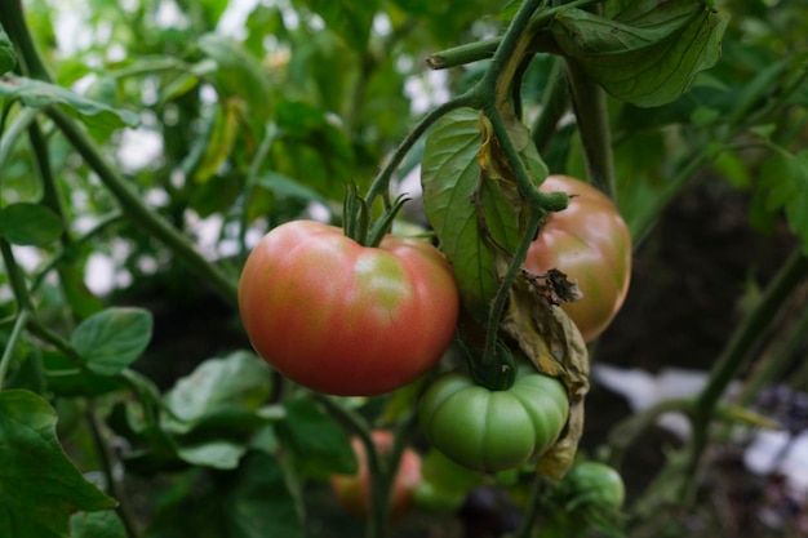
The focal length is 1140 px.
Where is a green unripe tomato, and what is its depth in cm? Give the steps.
Position in the image: (493, 419)
Edges: (421, 423), (567, 416)
Size in pixels = sqrt((567 - 421)**2 + (423 - 416)**2) = 146 px
Real size ~ 5.6 cm
Depth = focal length * real size / size in pixels = 1140 * 5.6 / 146 = 43.7 cm
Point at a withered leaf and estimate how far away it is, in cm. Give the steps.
Position in the image: (553, 361)
Edges: (522, 274), (571, 465)
Size in pixels = sqrt((571 - 522)**2 + (465 - 274)**2) = 197 px
Real size ~ 7.8 cm
Depth = focal length * real size / size in pixels = 1140 * 7.8 / 197 = 45.1 cm
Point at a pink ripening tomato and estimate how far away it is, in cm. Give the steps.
Position in the image: (347, 308)
Edges: (239, 290), (456, 324)
Size in pixels = sqrt((456 - 239)**2 + (324 - 290)**2) = 220 px
Real size ~ 8.1 cm
Depth = focal length * real size / size in pixels = 1140 * 8.1 / 220 = 42.0 cm
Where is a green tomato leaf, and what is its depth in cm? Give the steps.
Position in the image: (465, 207)
Edges: (447, 116), (483, 318)
Size in pixels = sqrt((483 - 447)**2 + (318 - 116)**2) = 205 px
Real size ~ 7.9 cm
Depth = focal length * real size / size in pixels = 1140 * 7.9 / 205 = 43.9 cm
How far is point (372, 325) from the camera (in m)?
0.42
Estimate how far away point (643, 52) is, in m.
0.41
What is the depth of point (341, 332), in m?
0.42
